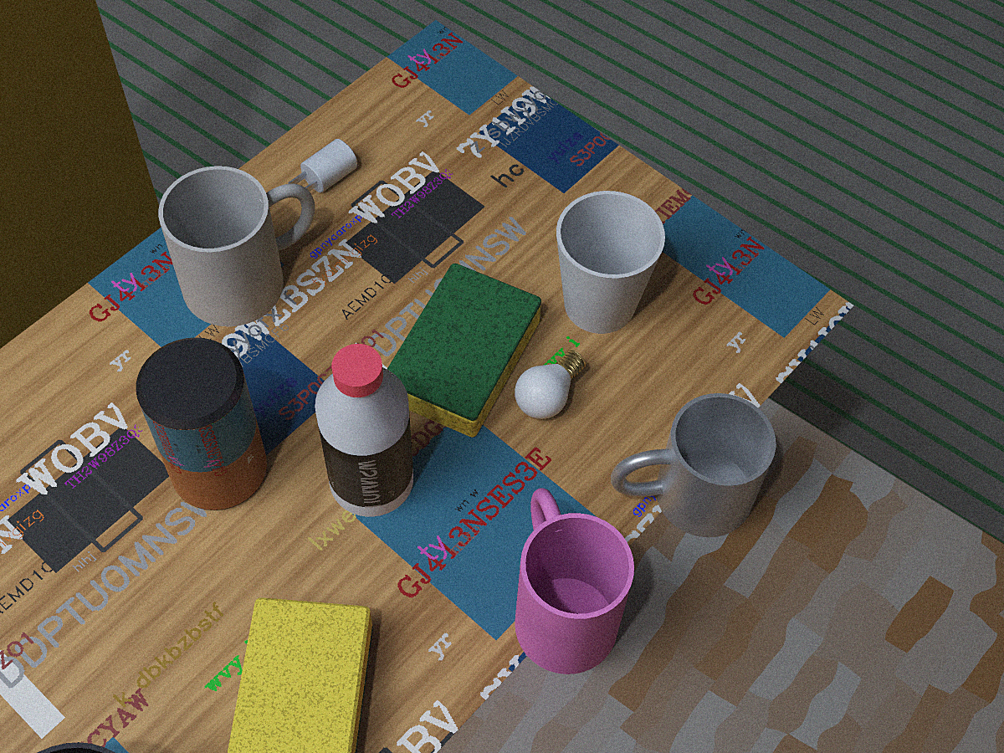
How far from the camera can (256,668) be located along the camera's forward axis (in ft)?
2.692

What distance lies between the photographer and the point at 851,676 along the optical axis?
0.863 m

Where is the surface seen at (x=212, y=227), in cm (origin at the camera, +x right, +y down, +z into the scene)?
(-21.6, -11.1, 99.9)

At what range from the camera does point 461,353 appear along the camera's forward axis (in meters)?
0.945

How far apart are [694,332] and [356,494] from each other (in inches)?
11.27

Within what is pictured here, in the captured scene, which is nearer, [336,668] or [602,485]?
[336,668]

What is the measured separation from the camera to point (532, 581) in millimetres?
865

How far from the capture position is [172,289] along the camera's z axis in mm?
1004

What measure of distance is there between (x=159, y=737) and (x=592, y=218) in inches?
18.06

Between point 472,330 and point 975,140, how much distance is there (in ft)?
4.163

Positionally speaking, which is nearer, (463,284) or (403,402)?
(403,402)

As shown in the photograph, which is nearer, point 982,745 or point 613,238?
point 982,745

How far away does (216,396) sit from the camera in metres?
0.817

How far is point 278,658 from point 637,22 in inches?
58.13

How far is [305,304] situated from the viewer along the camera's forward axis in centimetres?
100.1

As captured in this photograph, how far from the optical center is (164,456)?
2.819ft

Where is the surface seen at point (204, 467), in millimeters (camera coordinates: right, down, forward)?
(-190, 58, 853)
